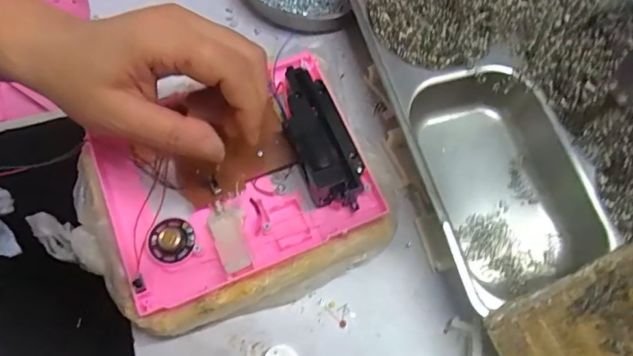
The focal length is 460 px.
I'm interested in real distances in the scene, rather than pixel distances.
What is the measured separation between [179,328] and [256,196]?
0.09 m

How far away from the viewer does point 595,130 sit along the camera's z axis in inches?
12.37

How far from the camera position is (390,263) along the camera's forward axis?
1.050 feet

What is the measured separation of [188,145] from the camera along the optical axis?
0.784 ft

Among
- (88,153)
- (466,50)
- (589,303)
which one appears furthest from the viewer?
(466,50)

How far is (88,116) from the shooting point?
0.24 m

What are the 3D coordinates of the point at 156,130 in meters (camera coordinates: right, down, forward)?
(-0.081, -0.024, 0.235)

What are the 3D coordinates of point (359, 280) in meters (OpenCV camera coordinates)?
(0.030, 0.070, 0.317)

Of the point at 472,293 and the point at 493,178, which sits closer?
the point at 472,293

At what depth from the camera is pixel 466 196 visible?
13.32 inches

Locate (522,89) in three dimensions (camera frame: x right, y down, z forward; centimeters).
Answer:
(15.0, -6.4, 33.6)

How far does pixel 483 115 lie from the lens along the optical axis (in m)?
0.35

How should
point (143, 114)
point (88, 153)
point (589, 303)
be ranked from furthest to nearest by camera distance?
point (88, 153) > point (589, 303) > point (143, 114)

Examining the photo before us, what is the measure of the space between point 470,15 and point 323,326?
0.25 meters

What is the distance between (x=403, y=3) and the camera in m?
0.35

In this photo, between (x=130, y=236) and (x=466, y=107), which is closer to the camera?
(x=130, y=236)

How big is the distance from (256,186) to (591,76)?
244mm

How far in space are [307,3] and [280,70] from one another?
0.311 ft

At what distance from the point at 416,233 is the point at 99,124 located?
0.22 m

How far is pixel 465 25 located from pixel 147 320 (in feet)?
0.97

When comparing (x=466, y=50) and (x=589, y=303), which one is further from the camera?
(x=466, y=50)

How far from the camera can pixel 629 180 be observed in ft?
1.04

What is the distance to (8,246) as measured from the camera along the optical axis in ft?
1.19
